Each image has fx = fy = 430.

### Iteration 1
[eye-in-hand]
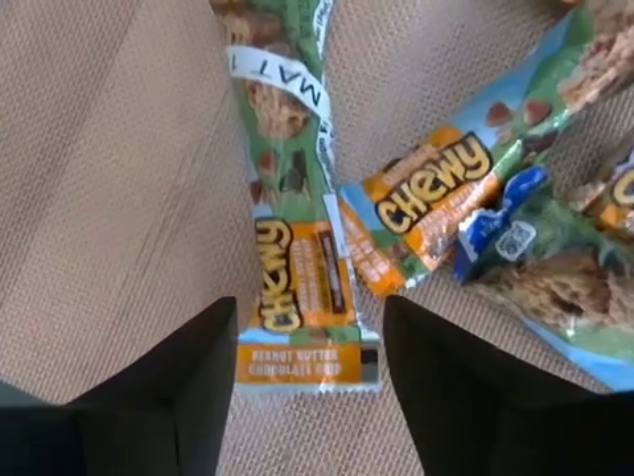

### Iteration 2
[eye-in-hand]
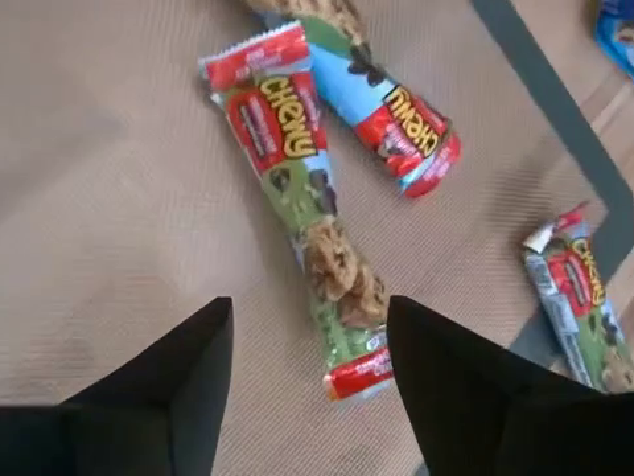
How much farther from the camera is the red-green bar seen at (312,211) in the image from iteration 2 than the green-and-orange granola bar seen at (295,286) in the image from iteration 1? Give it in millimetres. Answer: 30 millimeters
